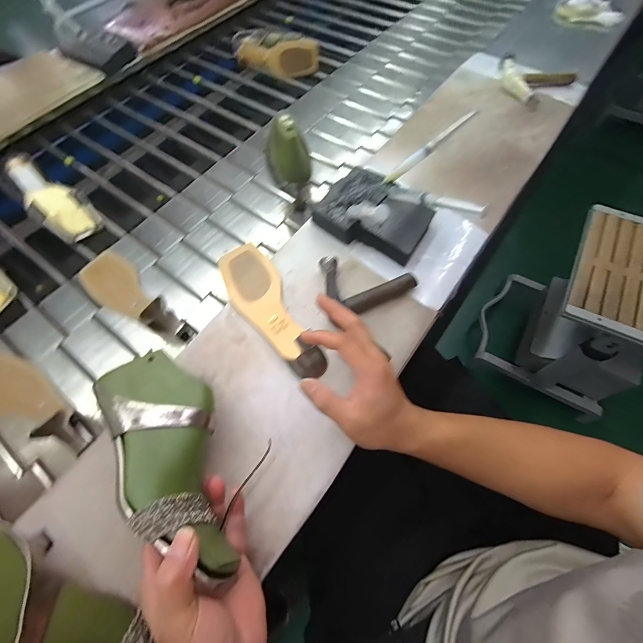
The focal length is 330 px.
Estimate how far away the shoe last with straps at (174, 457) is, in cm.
31.7
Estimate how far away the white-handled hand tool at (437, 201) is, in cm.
45.0
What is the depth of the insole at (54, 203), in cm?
59.4
